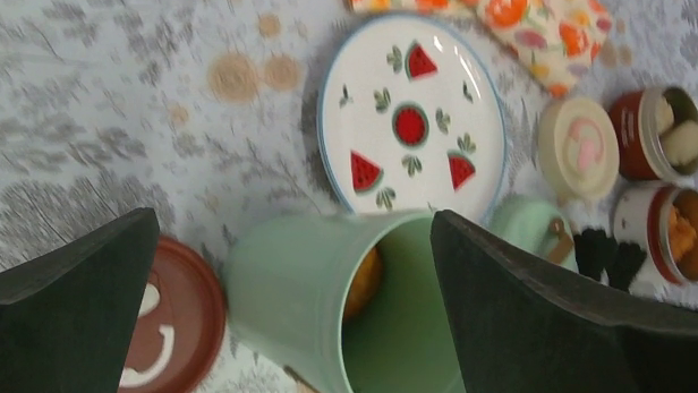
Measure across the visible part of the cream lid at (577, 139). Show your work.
Real span: about 11.3 cm
Opposite edges: (576, 97), (580, 200)
Span in the image = sqrt((580 - 576)^2 + (200 - 97)^2) = 103 px
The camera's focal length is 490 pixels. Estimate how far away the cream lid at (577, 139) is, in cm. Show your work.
Distance = focal length * real span / span in the image = 490 * 11.3 / 103 = 53.8 cm
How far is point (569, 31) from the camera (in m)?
0.493
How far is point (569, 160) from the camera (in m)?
0.515
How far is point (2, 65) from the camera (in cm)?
29.7
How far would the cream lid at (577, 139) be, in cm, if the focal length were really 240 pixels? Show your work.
Distance = focal length * real span / span in the image = 240 * 11.3 / 103 = 26.3 cm
